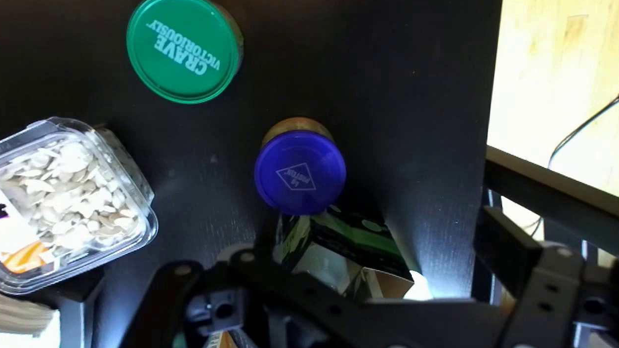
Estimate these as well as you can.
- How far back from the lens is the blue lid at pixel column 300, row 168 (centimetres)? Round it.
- 34 centimetres.
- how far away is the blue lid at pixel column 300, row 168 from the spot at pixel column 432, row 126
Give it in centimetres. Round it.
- 16 centimetres.
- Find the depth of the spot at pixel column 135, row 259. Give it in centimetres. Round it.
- 45 centimetres.
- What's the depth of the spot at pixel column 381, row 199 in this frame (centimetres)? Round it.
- 43 centimetres.
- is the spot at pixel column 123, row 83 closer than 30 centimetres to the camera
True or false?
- False.
